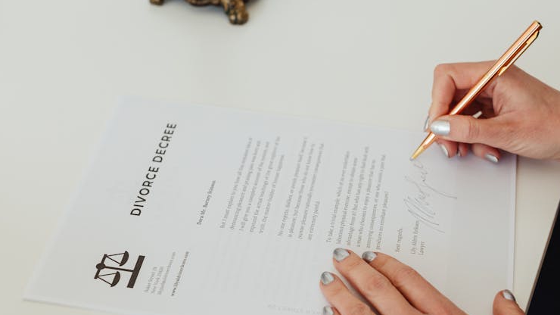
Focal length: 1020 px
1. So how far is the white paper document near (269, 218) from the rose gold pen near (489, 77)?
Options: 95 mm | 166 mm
166 mm
